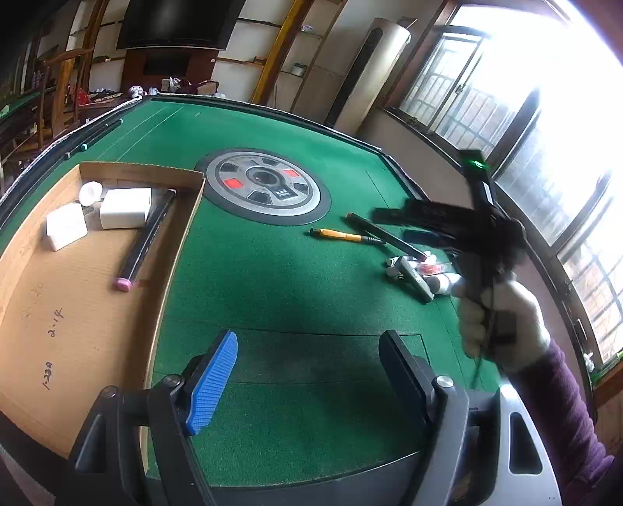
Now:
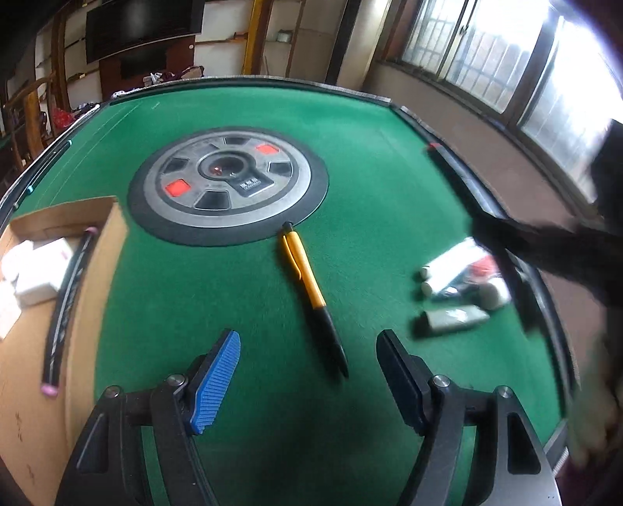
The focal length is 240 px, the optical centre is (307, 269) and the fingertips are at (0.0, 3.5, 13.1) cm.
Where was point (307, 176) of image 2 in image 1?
[318, 196]
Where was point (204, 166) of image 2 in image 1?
[250, 174]
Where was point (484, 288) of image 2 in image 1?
[430, 279]
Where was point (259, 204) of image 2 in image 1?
[289, 206]
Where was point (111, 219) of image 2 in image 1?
[201, 187]
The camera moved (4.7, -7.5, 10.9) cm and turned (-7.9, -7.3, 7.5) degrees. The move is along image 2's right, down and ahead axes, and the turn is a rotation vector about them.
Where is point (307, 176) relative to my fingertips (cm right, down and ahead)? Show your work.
In image 1: (318, 196)
Lens distortion: small
Corrected for the turn = (318, 196) rotated by (7.9, 7.3, -7.5) degrees = (338, 154)
Disparity in x = 338 - 307 = 31 px
Pixels from centre = 338 - 307 = 31 px
Depth = (focal length * move right - pixels from centre * move ahead) / disparity = (240 * 4.7 - 31 * 10.9) / 31 = (1128 - 337.9) / 31 = 790.1 / 31 = 25.5 cm
Right of the camera ≈ 0.0 cm
Down from the camera ≈ -10.4 cm
Offset = (right, down, depth) - fingertips = (0.0, -10.4, 25.5) - (0.0, 3.5, 13.1) = (0.0, -13.9, 12.4) cm
Between the fingers? no
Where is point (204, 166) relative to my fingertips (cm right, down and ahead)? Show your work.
In image 1: (250, 174)
Lens distortion: too large to triangulate
Depth by eye ≈ 23.9 cm
Right of the camera ≈ -11.8 cm
Down from the camera ≈ -11.9 cm
Offset = (right, down, depth) - fingertips = (-11.8, -11.9, 23.9) - (0.0, 3.5, 13.1) = (-11.8, -15.4, 10.8) cm
Between the fingers? no
